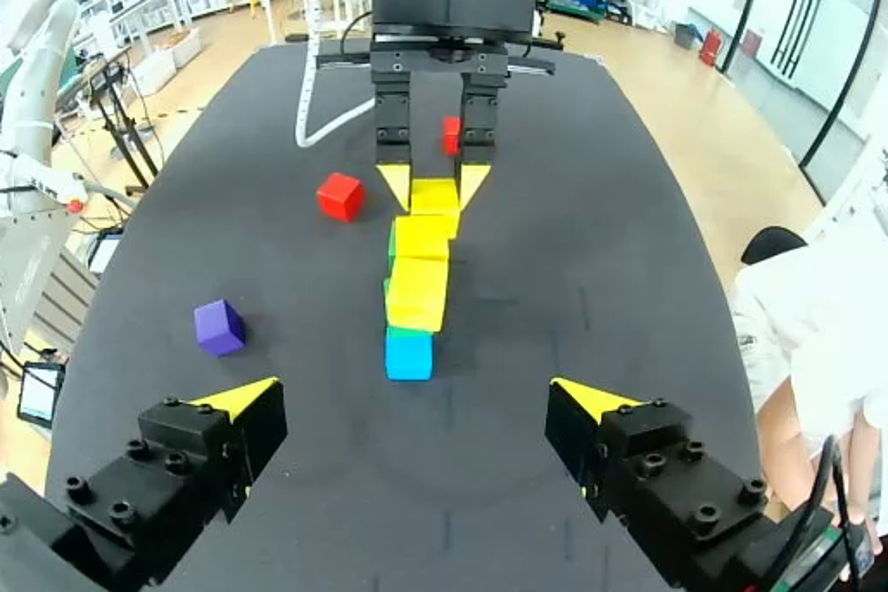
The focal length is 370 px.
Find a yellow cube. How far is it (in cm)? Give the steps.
Position in the image: (415, 290)
Opposite edges: (412, 328), (420, 259)
Span in the image = √((420 − 412)² + (328 − 259)²) = 69 px
Physical span ≈ 3.8 cm
Depth = focal length × physical span / span in the image = 370 × 3.8 / 69 = 20.4 cm
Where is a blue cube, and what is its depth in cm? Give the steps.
Position in the image: (408, 347)
Opposite edges: (386, 353), (432, 353)
Span in the image = 432 − 386 = 46 px
Physical span ≈ 3.1 cm
Depth = focal length × physical span / span in the image = 370 × 3.1 / 46 = 24.9 cm
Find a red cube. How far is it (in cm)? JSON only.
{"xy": [342, 192], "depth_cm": 31.6}
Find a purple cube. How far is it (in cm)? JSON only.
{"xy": [220, 330], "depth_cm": 23.3}
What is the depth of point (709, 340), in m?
0.267
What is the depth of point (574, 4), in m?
3.077
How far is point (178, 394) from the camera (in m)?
0.229
